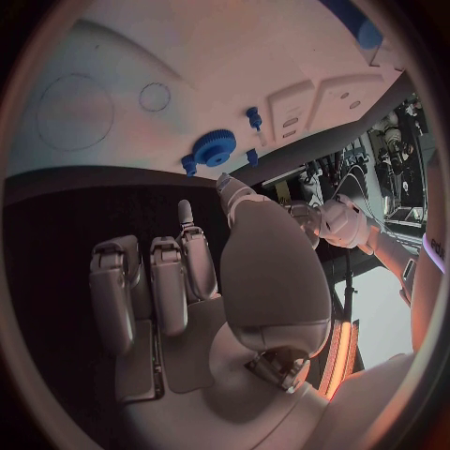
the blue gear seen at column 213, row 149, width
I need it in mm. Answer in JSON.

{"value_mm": 56}

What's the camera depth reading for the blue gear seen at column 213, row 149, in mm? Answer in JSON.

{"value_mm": 149}

